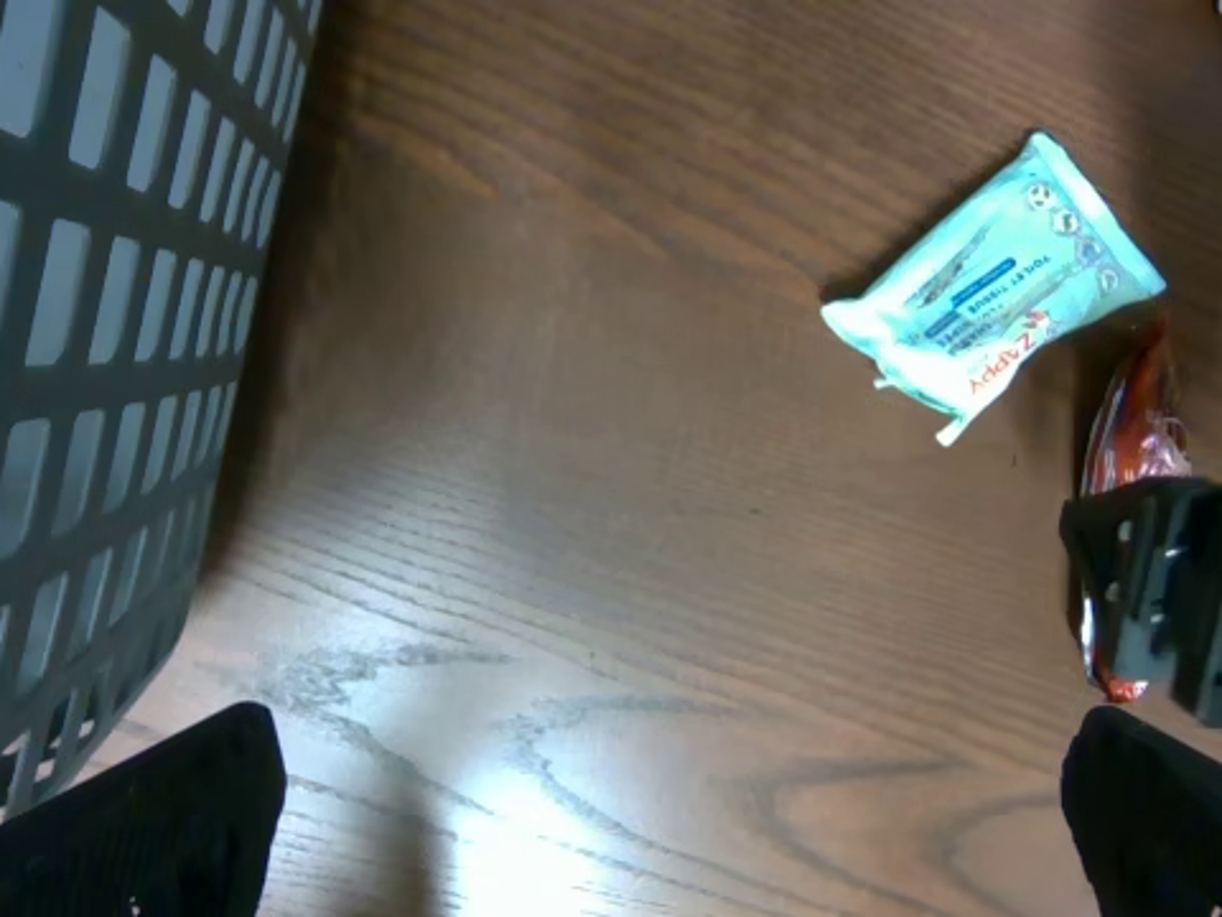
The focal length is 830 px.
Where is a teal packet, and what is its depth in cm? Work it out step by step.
Location: (1027, 266)
Endpoints: (885, 386), (1106, 205)
Size in the image = √((1106 − 885)² + (386 − 205)²) = 286 px
True size ≈ 12.7 cm
Distance = focal length × true size ÷ size in the image = 830 × 12.7 ÷ 286 = 36.9 cm
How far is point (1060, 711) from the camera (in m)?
0.401
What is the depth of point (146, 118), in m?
0.172
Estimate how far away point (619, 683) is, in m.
0.364
